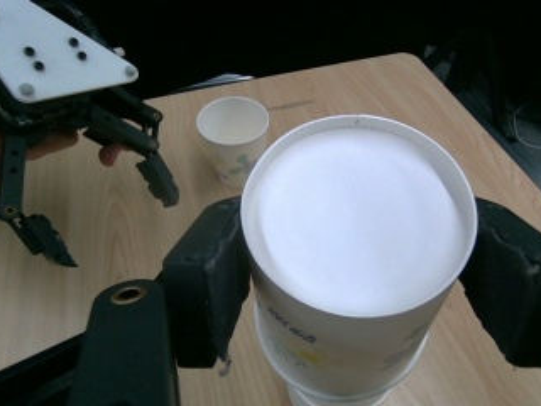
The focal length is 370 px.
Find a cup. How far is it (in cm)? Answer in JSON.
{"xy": [232, 119], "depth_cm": 40.4}
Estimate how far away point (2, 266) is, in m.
0.348
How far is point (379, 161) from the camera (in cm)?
9.5
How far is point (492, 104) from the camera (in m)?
1.372
